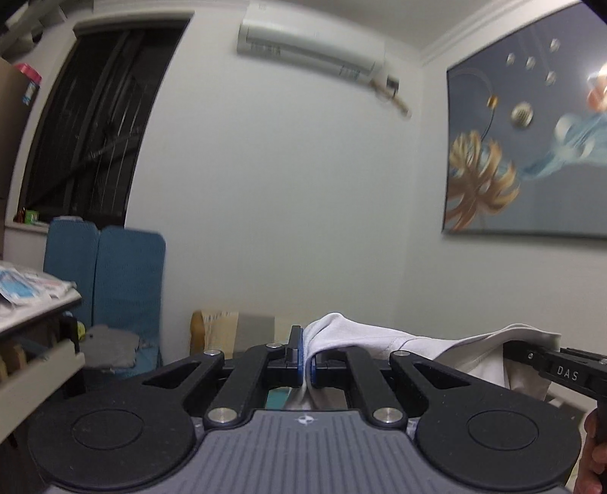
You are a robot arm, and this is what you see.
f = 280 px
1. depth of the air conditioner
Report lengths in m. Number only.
1.22
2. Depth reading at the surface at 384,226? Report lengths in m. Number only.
1.59
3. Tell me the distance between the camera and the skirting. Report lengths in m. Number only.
No skirting in this image.
